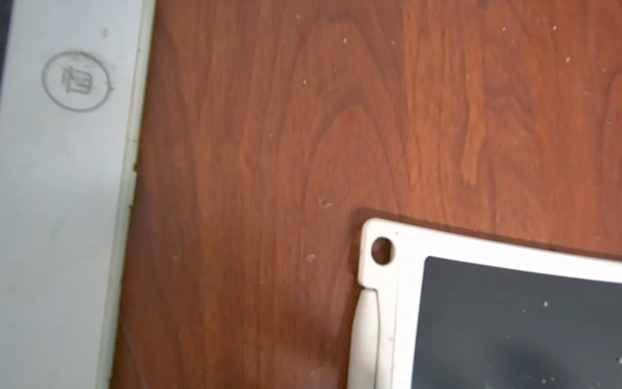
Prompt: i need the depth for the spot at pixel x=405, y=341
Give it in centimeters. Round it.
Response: 10

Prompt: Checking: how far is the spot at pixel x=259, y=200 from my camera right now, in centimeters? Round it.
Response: 10

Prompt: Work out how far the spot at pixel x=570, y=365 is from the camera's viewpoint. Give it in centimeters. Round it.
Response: 12

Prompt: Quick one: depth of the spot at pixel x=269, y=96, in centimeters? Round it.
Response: 10

